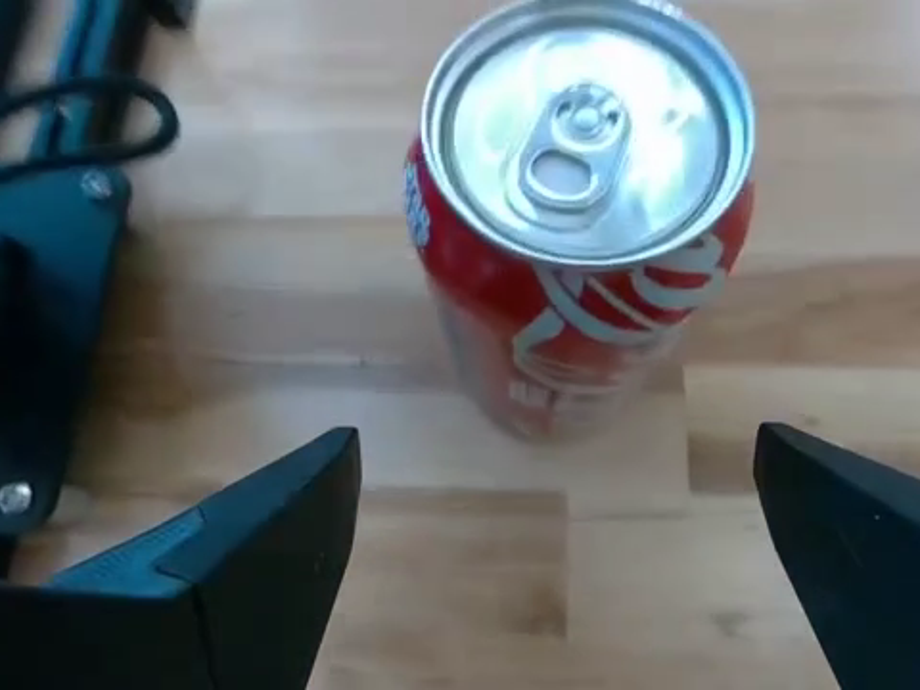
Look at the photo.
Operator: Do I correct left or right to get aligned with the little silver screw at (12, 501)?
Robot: left
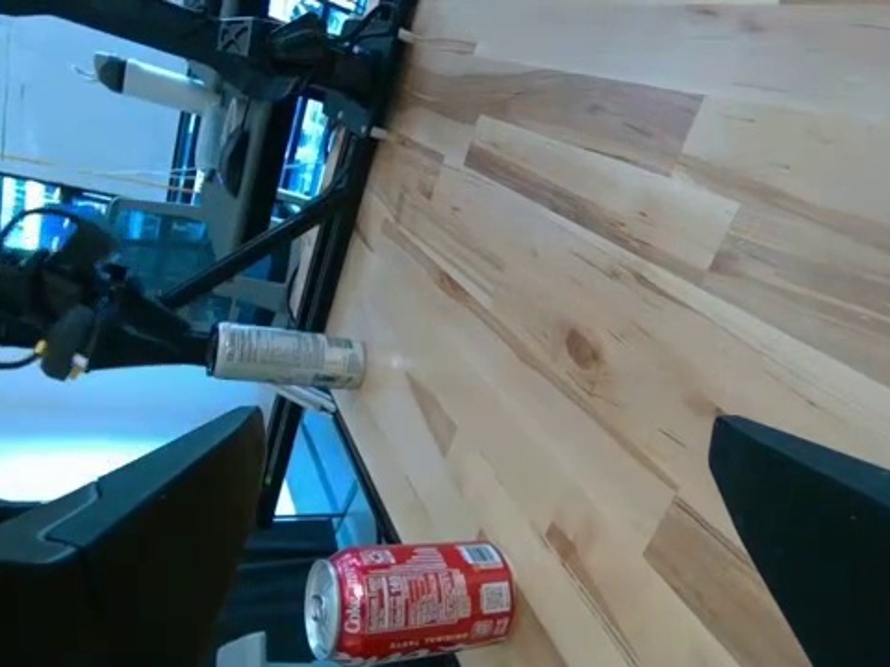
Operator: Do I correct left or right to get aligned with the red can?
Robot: left
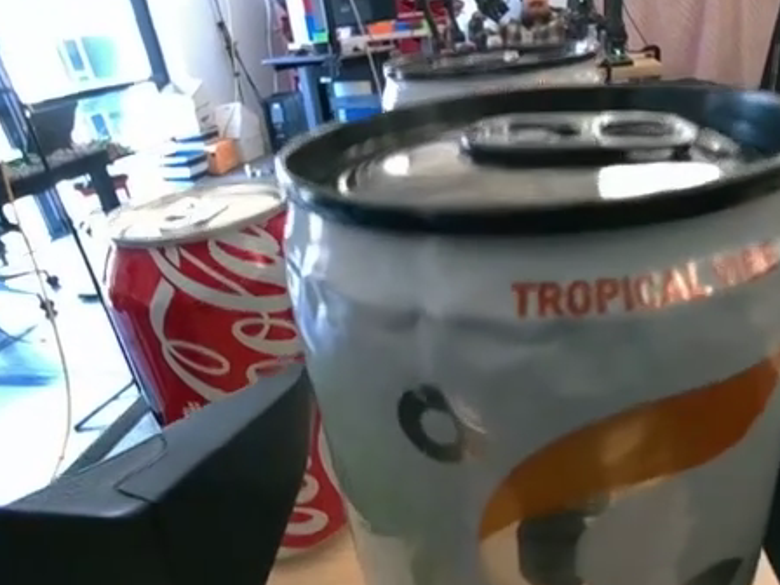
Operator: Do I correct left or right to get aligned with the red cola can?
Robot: left
